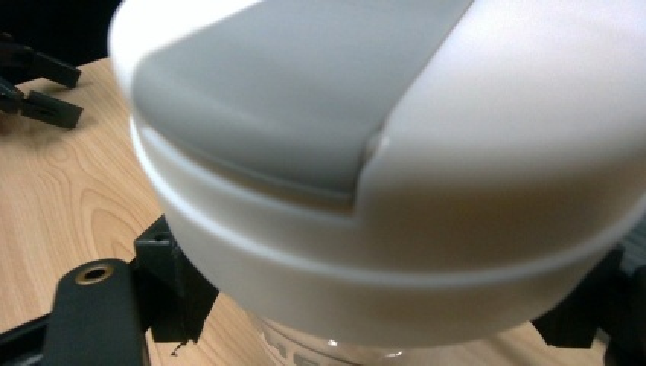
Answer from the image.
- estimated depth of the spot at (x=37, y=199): 9.8 inches
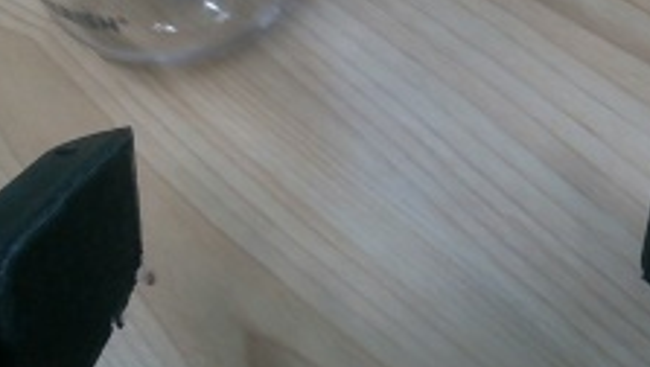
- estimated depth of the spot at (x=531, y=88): 6.0 inches
